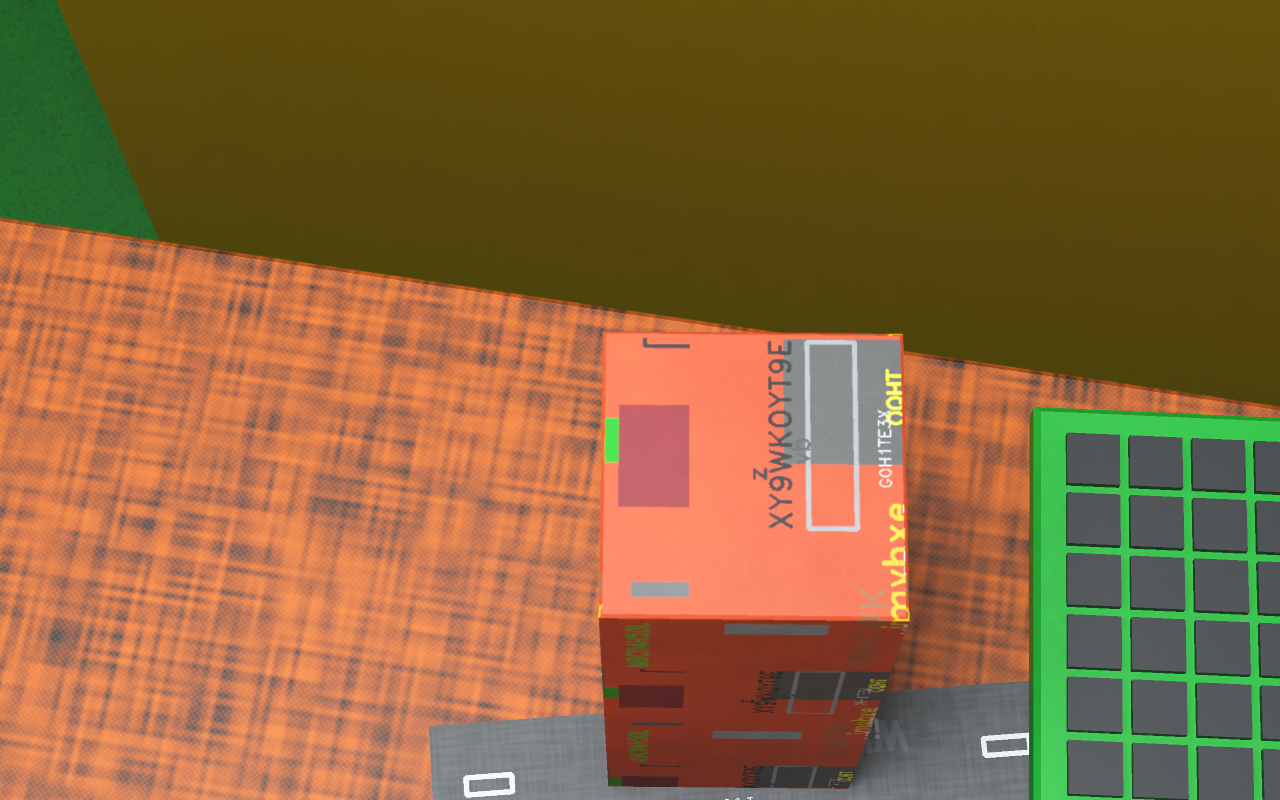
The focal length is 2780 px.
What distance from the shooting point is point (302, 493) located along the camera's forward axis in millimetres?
858

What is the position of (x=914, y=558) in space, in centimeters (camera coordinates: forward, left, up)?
(85.1, -8.4, -4.9)

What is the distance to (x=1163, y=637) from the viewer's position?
2.707 ft

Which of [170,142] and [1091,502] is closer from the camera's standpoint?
[1091,502]

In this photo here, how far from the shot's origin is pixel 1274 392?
55.70 inches

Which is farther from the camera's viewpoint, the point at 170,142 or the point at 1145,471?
the point at 170,142

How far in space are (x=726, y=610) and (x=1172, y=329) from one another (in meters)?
0.761

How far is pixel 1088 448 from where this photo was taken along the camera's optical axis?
2.770 feet

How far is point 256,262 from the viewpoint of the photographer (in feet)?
2.899

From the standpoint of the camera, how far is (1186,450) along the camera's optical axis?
847 mm

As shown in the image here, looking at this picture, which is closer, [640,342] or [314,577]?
[640,342]

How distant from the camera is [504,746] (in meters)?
0.832

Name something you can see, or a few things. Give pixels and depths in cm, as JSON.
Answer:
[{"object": "box", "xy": [749, 554], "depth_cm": 64.4}]

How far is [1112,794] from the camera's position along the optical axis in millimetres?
810

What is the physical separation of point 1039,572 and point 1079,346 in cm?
57.7

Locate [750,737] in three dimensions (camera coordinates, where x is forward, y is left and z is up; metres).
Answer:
(0.760, -0.030, -0.092)

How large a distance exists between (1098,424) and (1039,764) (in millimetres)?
108

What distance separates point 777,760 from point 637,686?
0.321 ft
